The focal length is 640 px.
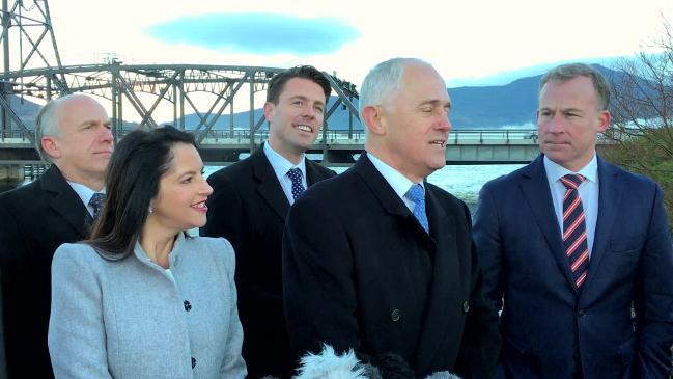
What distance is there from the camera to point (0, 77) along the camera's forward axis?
4784 centimetres

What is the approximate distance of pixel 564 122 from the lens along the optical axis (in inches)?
115

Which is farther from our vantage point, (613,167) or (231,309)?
(613,167)

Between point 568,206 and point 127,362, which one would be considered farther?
point 568,206

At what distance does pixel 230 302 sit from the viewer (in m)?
2.50

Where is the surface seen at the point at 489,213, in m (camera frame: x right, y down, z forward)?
(0.73, 0.11, 3.05)

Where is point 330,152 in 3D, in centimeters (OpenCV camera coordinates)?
(-38, -231, 3944)

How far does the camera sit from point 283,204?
11.2ft

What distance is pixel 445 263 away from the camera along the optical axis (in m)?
2.23

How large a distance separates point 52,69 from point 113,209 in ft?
160

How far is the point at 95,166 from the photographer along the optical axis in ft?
10.2

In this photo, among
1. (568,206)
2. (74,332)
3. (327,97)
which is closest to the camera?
(74,332)

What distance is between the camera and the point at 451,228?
2383mm

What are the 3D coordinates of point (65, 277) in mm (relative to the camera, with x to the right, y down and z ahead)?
(-904, 295, 2131)

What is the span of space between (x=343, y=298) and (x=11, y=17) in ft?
177

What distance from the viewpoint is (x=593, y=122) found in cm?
294

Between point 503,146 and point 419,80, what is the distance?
1351 inches

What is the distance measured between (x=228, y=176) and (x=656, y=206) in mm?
2134

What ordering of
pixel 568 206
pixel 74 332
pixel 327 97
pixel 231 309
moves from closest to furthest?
pixel 74 332
pixel 231 309
pixel 568 206
pixel 327 97

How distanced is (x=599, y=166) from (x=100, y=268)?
7.37ft

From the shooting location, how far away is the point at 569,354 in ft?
9.32

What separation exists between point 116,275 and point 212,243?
440mm
